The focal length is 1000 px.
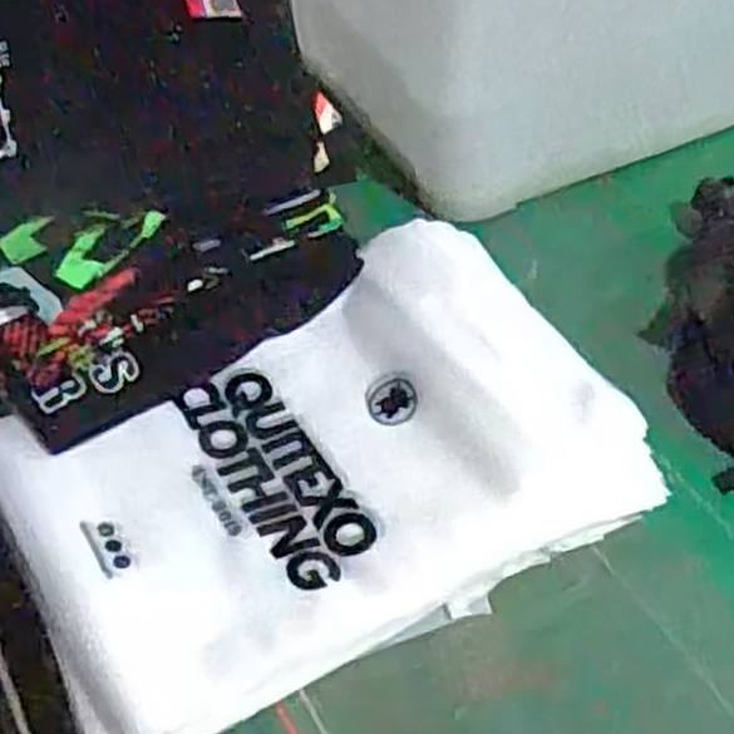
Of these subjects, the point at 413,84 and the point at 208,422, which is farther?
the point at 413,84

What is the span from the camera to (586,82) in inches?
37.64

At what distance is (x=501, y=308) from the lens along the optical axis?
28.74 inches

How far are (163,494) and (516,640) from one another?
0.25m

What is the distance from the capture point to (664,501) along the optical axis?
687 mm

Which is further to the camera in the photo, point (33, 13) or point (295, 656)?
point (33, 13)

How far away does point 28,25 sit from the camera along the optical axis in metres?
0.69

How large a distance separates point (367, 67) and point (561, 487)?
0.52 metres

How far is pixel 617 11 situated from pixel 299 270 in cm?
38.3

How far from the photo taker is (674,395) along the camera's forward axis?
75.3 cm

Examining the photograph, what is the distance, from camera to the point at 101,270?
68.8 cm

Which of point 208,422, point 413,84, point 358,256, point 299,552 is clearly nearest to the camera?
point 299,552

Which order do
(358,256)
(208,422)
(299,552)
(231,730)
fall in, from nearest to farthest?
(231,730) < (299,552) < (208,422) < (358,256)

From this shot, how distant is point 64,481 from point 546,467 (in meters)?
0.32

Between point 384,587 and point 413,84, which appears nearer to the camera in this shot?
point 384,587

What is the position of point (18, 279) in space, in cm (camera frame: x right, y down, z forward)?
(-23.2, -5.9, 65.9)

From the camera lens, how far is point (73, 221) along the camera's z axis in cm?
66.4

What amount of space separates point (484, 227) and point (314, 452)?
0.972 feet

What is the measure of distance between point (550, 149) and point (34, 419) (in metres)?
0.60

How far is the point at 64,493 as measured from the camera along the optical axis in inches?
26.44

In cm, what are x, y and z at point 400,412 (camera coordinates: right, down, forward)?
(2.4, 3.2, 70.7)

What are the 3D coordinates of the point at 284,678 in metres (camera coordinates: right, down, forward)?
(-0.049, 0.183, 0.591)

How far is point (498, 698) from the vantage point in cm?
62.1
